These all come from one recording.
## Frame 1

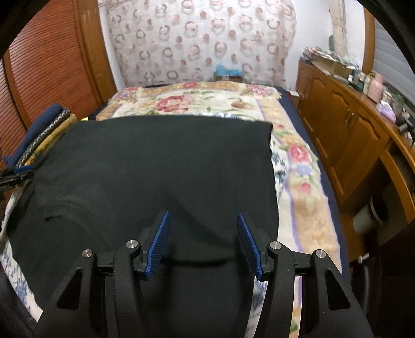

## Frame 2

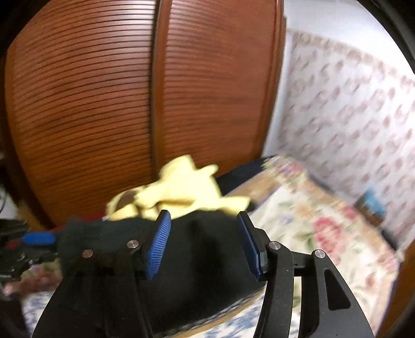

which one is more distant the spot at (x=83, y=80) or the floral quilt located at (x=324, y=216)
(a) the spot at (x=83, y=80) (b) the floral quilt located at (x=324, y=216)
b
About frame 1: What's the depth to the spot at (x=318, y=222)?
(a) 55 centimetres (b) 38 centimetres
b
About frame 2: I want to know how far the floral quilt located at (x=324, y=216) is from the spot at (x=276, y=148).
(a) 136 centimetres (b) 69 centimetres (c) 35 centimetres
a
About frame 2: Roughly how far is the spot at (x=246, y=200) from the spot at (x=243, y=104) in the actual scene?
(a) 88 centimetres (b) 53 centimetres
b
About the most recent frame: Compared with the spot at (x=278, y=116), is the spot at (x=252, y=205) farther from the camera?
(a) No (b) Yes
a
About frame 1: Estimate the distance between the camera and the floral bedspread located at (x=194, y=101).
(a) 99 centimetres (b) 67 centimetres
a
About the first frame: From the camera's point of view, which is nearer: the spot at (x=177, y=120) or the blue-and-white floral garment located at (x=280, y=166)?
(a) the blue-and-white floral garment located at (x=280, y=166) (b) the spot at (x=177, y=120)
b
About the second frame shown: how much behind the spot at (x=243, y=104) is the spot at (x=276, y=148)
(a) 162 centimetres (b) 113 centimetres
b
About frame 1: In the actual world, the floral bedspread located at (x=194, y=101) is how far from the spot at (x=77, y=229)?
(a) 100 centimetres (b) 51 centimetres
a
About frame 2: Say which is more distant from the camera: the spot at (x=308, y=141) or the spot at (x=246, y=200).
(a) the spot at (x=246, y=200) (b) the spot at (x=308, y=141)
b
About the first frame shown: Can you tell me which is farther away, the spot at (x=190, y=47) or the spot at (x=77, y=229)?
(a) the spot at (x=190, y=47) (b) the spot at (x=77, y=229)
a
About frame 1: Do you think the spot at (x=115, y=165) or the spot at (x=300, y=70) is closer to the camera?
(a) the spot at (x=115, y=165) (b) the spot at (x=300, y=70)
a
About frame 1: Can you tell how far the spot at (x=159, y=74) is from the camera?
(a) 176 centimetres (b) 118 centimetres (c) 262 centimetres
a
